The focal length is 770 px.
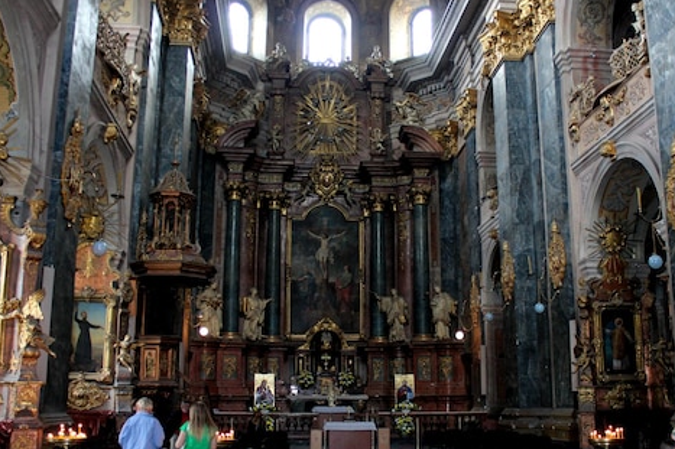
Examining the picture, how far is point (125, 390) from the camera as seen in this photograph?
13.4 metres

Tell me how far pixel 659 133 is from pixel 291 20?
1861 cm

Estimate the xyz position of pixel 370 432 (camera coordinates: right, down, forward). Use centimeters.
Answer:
(69, 430, 1583)

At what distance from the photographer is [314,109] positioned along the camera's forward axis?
2646 centimetres

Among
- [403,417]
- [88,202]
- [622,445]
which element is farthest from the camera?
[403,417]

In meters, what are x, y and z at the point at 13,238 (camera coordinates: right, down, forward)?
(-3.78, 0.17, 9.10)

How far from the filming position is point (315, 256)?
25.2 m

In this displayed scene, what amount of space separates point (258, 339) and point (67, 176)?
554 inches

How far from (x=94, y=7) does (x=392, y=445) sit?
12828 millimetres

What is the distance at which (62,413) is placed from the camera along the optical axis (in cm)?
963

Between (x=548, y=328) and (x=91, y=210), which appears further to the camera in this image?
(x=548, y=328)

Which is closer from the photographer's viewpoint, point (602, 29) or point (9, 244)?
point (9, 244)

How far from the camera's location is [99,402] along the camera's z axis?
498 inches

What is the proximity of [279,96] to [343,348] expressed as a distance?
8.76 metres

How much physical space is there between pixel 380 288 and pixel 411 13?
402 inches

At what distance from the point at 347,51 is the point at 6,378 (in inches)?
839

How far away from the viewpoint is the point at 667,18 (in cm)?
1139

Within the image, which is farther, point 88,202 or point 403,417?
point 403,417

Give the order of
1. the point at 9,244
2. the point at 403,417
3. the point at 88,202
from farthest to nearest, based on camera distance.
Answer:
the point at 403,417 > the point at 88,202 > the point at 9,244

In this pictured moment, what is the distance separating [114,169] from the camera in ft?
46.5

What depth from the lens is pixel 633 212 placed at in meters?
14.8

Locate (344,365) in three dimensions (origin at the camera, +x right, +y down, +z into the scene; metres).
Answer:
(0.23, 4.41, 23.90)

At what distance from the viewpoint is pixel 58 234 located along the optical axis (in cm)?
984
